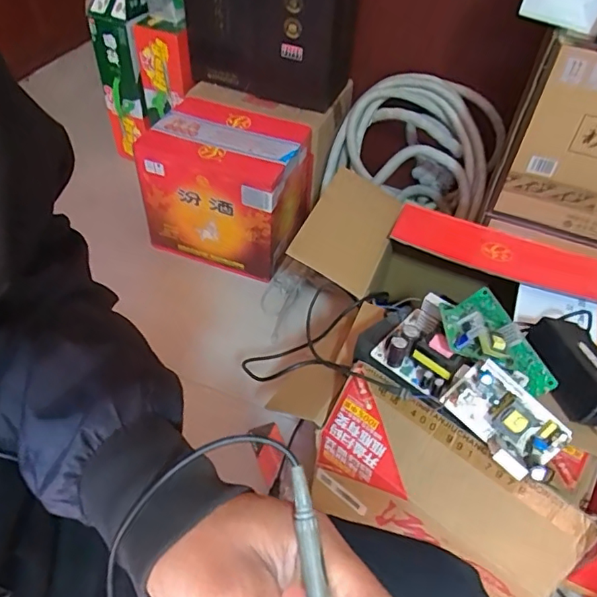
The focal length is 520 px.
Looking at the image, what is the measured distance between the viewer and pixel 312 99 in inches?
46.38

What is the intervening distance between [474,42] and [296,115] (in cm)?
41.8

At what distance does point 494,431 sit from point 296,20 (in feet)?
2.876

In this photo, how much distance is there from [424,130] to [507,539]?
907mm

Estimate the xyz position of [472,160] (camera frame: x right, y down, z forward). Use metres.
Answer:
(0.397, -0.315, 1.191)

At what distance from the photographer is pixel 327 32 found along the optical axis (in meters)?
1.037

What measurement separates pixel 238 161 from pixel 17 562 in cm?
83.4

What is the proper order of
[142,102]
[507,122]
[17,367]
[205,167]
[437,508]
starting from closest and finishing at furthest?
[17,367] → [437,508] → [205,167] → [507,122] → [142,102]

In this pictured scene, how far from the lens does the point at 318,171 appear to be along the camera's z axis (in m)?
1.281

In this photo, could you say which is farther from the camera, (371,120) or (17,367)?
(371,120)

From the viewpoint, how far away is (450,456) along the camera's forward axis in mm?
603

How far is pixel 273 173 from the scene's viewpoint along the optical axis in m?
1.052

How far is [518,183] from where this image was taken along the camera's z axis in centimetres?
89.8

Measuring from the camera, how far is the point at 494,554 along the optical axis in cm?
58.2

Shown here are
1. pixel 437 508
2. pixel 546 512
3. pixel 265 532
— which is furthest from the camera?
pixel 437 508

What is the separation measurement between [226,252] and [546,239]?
0.670 m

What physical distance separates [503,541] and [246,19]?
3.464 feet

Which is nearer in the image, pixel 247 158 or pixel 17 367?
pixel 17 367

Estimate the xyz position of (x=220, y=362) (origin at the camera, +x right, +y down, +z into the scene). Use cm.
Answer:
(-15.9, 12.9, 106.0)

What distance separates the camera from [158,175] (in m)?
1.095

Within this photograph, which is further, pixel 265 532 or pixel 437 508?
pixel 437 508

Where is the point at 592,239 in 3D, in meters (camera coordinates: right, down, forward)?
(0.516, -0.103, 0.920)

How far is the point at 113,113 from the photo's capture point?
138.7 cm
